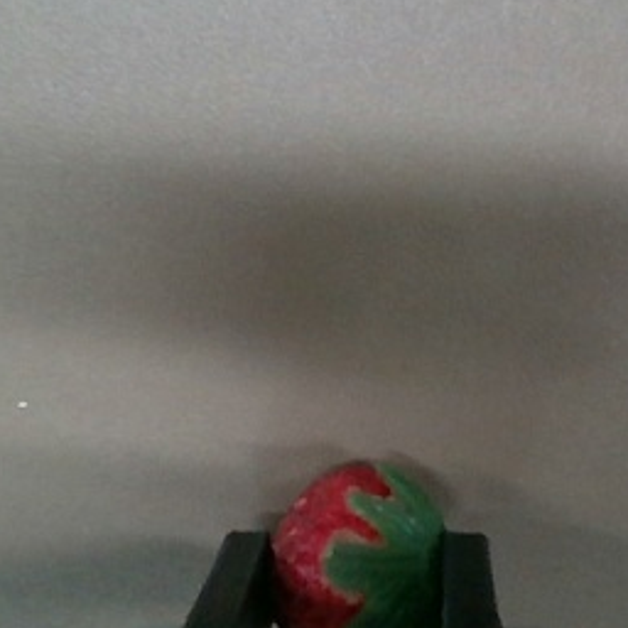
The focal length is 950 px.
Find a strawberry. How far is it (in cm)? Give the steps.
Position in the image: (359, 587)
Opposite edges: (275, 566), (437, 566)
Size in the image = 437 - 275 = 162 px
Actual size ≈ 2.5 cm
Distance = focal length × actual size / size in the image = 950 × 2.5 / 162 = 14.7 cm
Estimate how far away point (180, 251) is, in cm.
15.4
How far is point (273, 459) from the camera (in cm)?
16.2
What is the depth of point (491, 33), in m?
0.150
